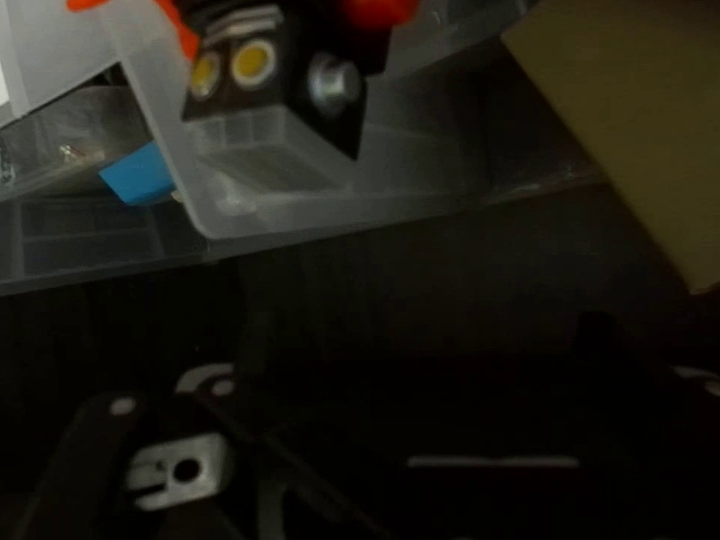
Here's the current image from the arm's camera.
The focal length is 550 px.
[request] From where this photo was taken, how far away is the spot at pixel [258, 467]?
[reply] About 9.4 cm from the camera.
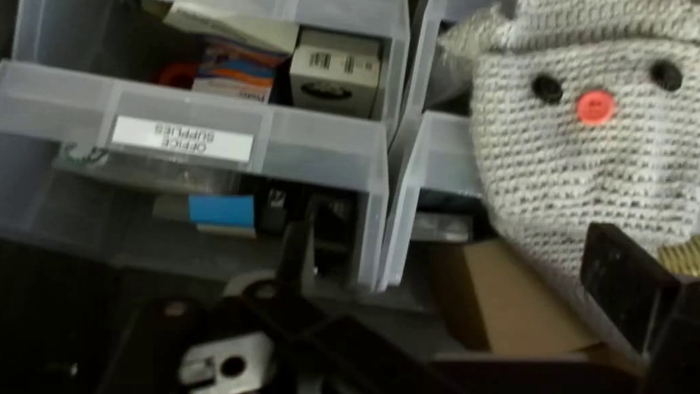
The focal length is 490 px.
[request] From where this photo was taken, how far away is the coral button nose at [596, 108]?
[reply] About 27.3 cm from the camera.
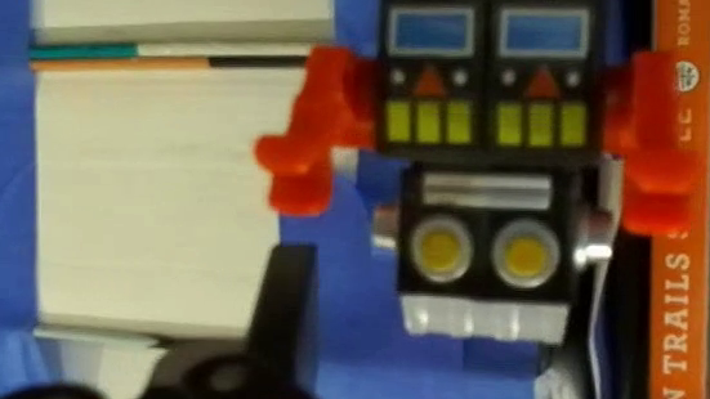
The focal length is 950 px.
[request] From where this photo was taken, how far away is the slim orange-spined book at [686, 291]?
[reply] About 24.1 cm from the camera.
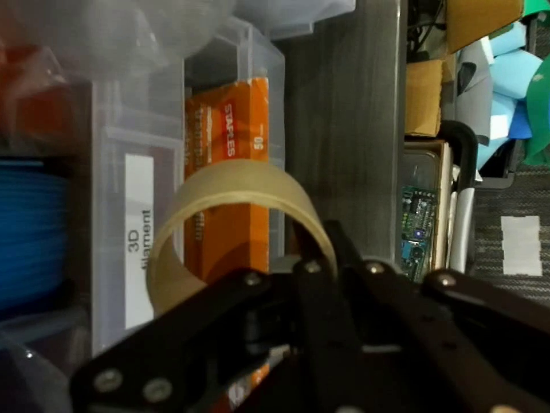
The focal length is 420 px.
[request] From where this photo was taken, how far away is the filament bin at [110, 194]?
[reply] About 18.3 cm from the camera.
